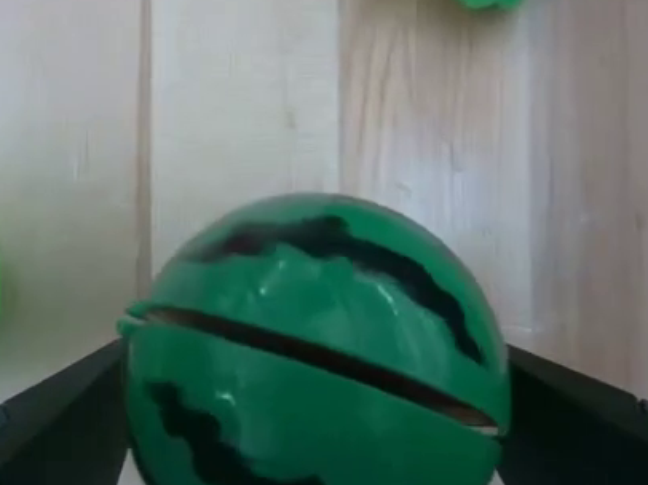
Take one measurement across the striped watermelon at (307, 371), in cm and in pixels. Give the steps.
True size ≈ 5.6 cm
Edge pixels: (126, 371), (508, 371)
Size in pixels = 508 - 126 = 382 px
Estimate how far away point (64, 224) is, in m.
0.119
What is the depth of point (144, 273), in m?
0.118
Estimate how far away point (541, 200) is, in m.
0.115
